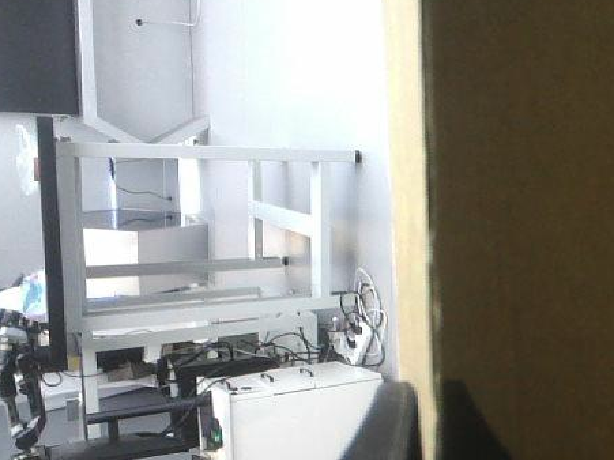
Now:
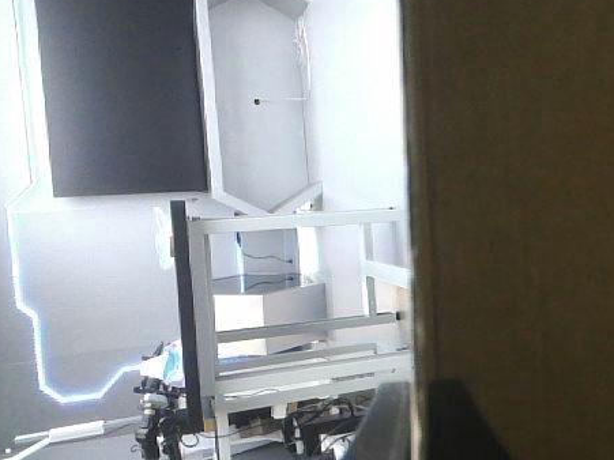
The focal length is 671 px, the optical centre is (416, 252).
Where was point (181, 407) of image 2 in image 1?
[43, 344]
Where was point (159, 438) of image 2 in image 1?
[17, 376]
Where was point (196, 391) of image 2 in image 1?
[61, 327]
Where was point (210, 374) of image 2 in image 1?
[77, 310]
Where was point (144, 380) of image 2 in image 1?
[1, 312]
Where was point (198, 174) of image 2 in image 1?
[68, 96]
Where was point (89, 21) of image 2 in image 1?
out of view
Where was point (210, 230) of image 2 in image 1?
[81, 153]
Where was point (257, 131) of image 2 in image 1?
[138, 55]
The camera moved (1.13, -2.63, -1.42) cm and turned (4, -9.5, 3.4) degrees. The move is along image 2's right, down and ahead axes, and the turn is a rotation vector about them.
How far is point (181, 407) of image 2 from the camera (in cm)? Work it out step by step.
Same point in image 1: (43, 344)
Lens distortion: small
Without the rotation = (43, 344) rotated by (-4, 9.5, -3.4) degrees = (181, 401)
Parallax in y = 401 - 407 = -6 px, too small to triangulate
Depth ≈ 271.2 cm
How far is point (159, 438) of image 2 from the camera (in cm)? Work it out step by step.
Same point in image 1: (17, 376)
Lens distortion: small
Without the rotation = (17, 376) rotated by (-4, 9.5, -3.4) degrees = (159, 433)
Parallax in y = 433 - 438 = -5 px, too small to triangulate
Depth ≈ 279.8 cm
